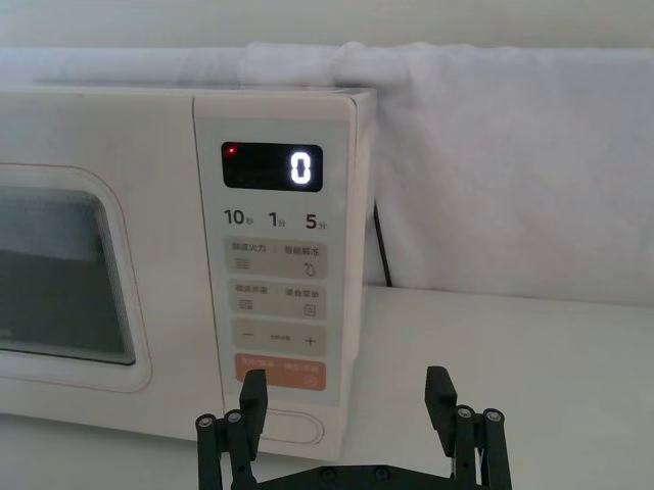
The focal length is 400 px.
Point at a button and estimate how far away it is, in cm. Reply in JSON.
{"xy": [289, 373], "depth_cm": 25.2}
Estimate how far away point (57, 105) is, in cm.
20.9
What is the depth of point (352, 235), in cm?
21.6
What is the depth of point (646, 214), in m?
0.452
